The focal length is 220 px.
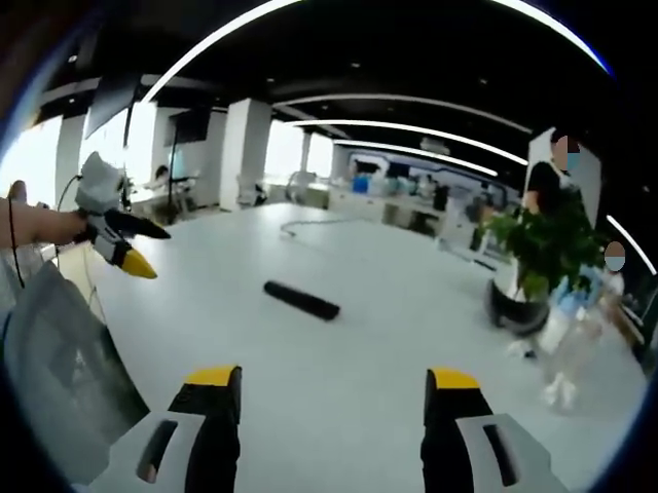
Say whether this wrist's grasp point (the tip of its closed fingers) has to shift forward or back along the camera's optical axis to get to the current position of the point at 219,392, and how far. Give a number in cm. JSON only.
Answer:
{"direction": "back", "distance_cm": 5.5}

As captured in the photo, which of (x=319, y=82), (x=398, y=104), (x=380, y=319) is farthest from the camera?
(x=398, y=104)

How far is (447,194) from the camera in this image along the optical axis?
2732mm

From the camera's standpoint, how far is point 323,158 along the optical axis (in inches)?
191.91

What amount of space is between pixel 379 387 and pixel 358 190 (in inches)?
124.83

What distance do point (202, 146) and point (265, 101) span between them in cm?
135.4

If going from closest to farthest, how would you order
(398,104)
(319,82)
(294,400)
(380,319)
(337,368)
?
(294,400), (337,368), (380,319), (319,82), (398,104)

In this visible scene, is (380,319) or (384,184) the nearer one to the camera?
(380,319)

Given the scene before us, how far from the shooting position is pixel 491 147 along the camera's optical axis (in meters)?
2.795

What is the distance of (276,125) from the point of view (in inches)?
148.06

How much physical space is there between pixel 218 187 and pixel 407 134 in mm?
4353

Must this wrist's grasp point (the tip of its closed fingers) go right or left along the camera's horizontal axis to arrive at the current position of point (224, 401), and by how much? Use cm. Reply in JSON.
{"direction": "left", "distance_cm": 5.4}

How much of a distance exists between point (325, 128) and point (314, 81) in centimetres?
241.6

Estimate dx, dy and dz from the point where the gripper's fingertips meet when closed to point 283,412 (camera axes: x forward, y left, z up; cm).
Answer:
(6.3, 6.2, -10.6)

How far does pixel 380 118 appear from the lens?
11.459 ft

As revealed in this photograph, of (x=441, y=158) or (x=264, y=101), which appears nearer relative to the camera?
(x=264, y=101)

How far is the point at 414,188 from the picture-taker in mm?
3706

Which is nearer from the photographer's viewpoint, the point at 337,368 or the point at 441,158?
the point at 337,368

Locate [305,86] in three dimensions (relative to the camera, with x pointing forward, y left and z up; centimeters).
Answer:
(242.1, 36.3, 261.7)

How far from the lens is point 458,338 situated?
1.092 ft

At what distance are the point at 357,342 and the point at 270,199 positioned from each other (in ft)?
9.346

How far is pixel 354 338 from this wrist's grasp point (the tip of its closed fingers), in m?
0.203

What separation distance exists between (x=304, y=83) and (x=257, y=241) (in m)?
3.057

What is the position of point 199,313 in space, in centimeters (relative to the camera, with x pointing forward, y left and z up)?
(30.9, 21.7, -8.5)

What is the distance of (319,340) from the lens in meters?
0.307

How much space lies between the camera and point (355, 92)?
2.459m

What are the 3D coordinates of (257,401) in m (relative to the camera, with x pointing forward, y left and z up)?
(0.197, 0.081, -0.154)
